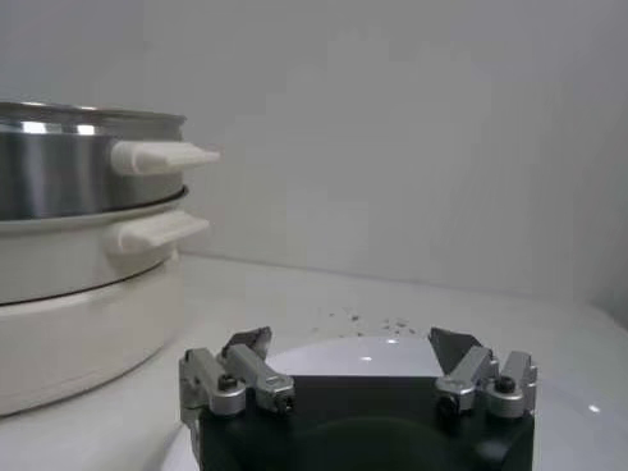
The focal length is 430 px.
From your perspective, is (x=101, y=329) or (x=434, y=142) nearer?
(x=101, y=329)

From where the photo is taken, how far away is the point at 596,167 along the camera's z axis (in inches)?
20.62

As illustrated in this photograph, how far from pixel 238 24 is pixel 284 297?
396 mm

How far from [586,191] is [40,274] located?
23.49 inches

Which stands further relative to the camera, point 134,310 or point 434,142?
point 434,142

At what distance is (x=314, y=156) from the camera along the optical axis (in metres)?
0.62

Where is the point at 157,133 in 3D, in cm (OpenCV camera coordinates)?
(-12.7, -8.3, 35.1)

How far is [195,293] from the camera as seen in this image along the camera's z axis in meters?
0.55

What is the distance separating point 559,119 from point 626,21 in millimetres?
126

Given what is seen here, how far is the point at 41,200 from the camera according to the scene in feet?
0.93

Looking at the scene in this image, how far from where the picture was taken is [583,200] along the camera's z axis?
536 mm

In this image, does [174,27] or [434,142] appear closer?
[434,142]

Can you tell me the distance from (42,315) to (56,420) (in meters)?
0.08

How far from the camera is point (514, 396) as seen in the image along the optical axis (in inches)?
5.67

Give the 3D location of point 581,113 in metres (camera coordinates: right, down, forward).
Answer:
(0.335, -0.153, 0.515)

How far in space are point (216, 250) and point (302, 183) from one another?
183 mm

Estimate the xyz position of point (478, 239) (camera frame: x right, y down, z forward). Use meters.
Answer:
(0.231, 0.006, 0.583)

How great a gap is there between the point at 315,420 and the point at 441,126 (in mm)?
502

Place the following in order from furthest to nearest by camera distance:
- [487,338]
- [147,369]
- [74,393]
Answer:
[487,338] > [147,369] > [74,393]

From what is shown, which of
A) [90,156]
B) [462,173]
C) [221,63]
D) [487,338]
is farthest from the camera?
[221,63]

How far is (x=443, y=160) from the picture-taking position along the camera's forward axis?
1.880ft

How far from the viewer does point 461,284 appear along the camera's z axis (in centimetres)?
60.4

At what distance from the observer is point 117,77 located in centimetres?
68.6
